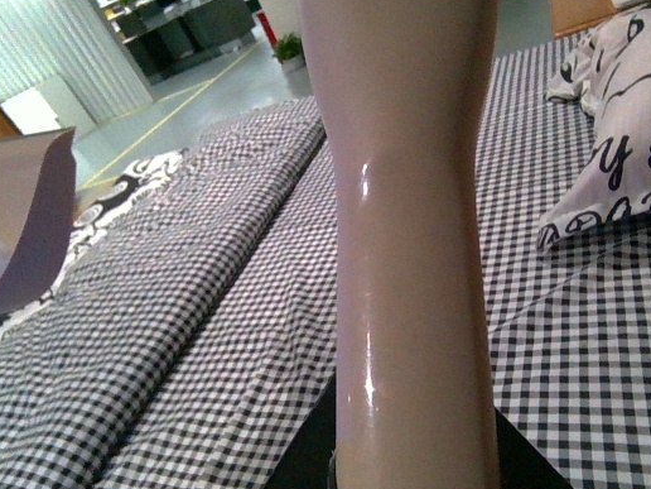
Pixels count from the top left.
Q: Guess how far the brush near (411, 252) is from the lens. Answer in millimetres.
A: 72
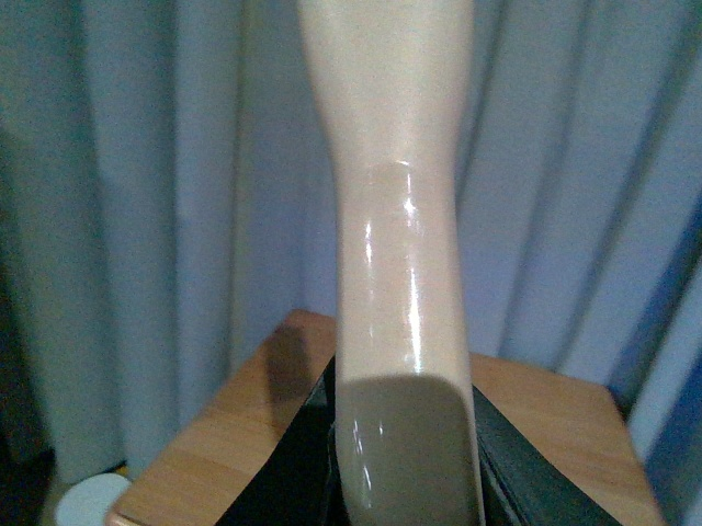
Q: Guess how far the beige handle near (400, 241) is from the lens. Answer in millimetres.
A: 76
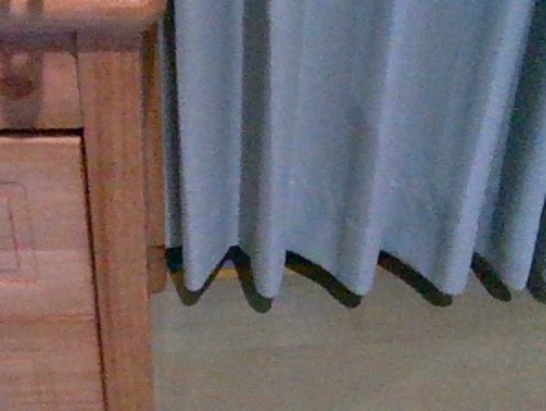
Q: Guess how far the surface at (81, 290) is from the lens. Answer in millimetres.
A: 523
